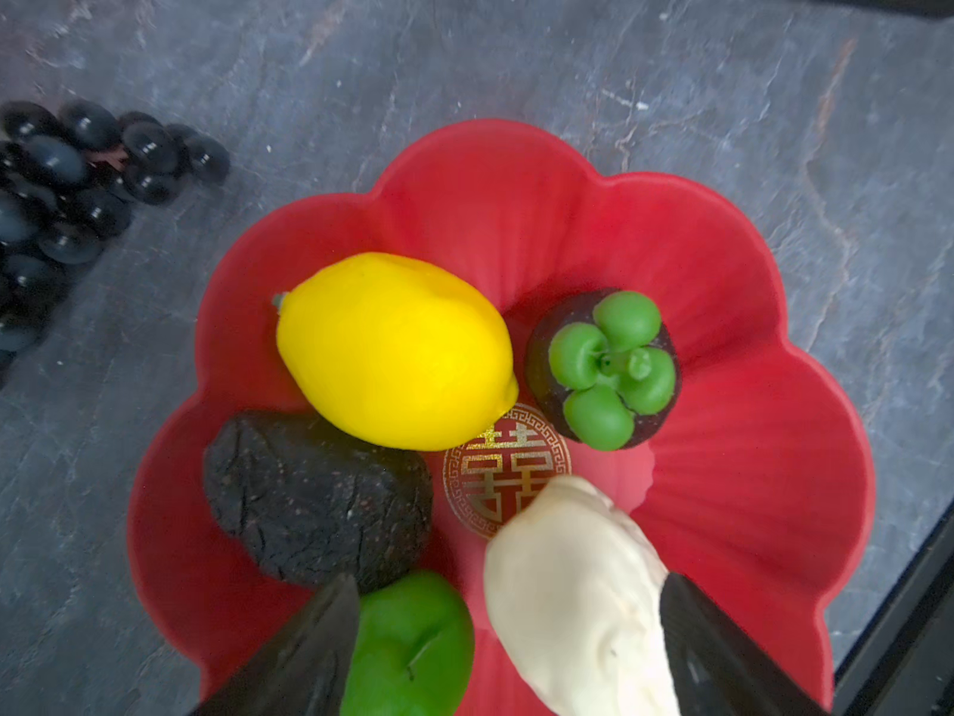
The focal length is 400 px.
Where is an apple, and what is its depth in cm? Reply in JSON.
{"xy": [409, 675], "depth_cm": 12.8}
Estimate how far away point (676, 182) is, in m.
0.15
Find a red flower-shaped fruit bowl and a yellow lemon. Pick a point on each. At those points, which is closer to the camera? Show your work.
Red flower-shaped fruit bowl: pixel (743, 490), depth ≈ 16.6 cm
Yellow lemon: pixel (393, 341), depth ≈ 12.7 cm
Compare the depths: 12.7 < 16.6
Closer: yellow lemon
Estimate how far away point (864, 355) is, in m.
0.20
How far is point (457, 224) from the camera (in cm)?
16.8
